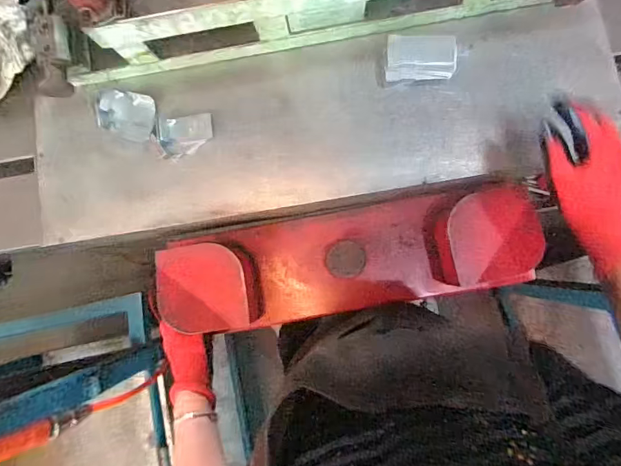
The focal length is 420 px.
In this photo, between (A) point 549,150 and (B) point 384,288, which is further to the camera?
(B) point 384,288

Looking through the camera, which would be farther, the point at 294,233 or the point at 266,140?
the point at 294,233

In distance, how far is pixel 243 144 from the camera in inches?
22.92

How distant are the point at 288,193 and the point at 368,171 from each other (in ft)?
0.378

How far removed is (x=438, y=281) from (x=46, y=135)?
609mm

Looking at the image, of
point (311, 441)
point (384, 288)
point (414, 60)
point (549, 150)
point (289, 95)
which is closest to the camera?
point (311, 441)

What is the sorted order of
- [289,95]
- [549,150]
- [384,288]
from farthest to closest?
[384,288] > [289,95] > [549,150]

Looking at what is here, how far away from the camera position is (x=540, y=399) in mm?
262

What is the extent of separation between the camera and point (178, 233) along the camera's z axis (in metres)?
0.668

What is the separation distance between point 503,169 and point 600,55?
0.704 ft

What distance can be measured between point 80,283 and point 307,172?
92.4 centimetres

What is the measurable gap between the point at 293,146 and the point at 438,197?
0.233 metres

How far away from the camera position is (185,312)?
0.587 metres

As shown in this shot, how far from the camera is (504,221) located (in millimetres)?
558

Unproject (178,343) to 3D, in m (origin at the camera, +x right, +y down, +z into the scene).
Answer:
(-0.176, 0.143, 0.582)

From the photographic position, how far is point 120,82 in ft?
1.944

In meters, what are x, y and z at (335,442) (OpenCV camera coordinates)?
(0.016, 0.130, 0.281)

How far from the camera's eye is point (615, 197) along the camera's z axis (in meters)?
0.417

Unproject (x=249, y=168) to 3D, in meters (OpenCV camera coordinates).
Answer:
(-0.086, -0.093, 0.587)

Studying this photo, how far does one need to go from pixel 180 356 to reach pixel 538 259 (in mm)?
486

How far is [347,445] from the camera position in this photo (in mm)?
280

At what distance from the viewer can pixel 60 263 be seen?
1210 mm

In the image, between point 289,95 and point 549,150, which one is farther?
point 289,95
